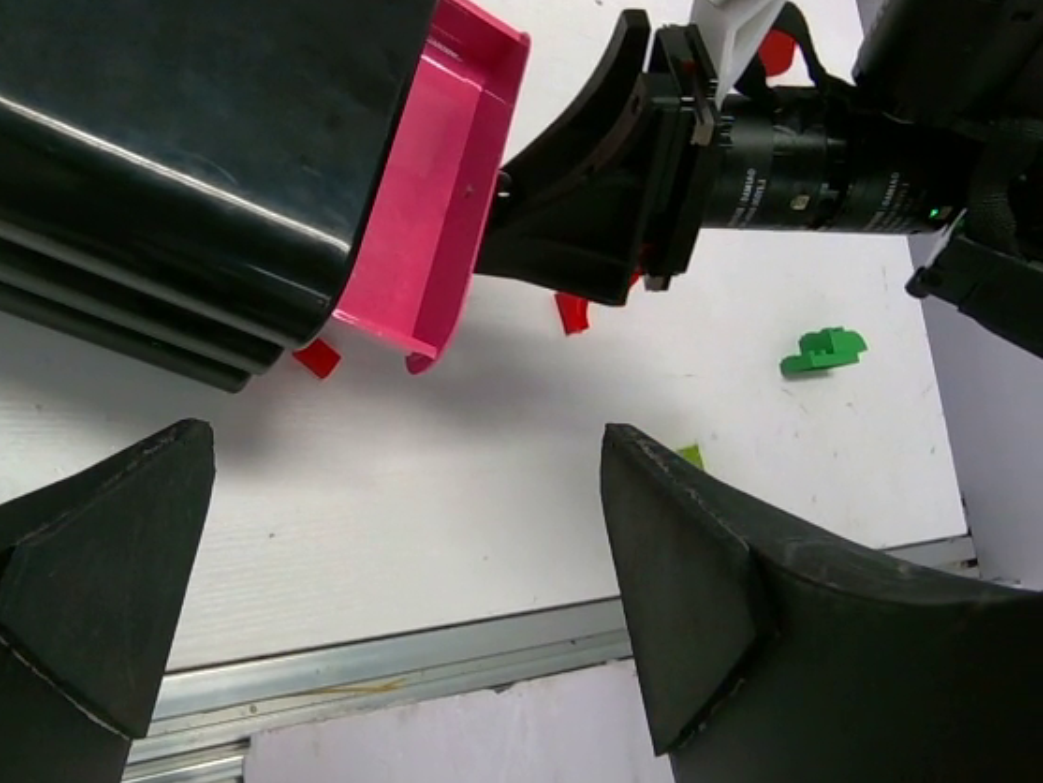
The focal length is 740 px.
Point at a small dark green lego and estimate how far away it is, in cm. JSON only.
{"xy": [837, 347], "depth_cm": 62.5}
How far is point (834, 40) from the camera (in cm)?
78.5
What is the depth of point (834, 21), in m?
0.792
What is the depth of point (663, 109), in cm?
26.4
